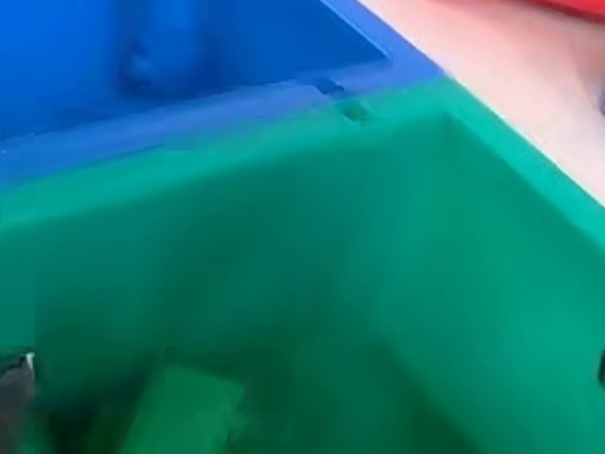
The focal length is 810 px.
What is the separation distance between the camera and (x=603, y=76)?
1.255 ft

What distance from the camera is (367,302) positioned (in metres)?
0.217

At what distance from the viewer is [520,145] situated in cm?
18.9

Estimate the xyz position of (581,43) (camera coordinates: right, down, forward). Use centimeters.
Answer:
(13.5, -8.8, 40.4)

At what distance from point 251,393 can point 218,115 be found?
0.069m

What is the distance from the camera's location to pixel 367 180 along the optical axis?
0.188m

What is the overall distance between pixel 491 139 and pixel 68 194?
0.098 meters

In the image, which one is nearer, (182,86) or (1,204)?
(1,204)

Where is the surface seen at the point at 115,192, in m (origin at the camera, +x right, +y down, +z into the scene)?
(-0.035, -0.006, 0.149)

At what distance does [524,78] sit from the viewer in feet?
1.224

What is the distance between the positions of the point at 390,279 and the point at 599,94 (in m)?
0.205

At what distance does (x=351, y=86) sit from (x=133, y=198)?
0.067m

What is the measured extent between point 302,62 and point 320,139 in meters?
0.070

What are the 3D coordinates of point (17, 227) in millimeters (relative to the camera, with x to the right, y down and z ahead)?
(-50, 0, 139)

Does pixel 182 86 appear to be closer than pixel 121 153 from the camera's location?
No

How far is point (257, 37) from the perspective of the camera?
254 millimetres

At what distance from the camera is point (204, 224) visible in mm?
167

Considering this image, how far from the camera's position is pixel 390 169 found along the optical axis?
0.191 meters

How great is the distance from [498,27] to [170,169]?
0.957 feet

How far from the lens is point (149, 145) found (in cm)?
16.1
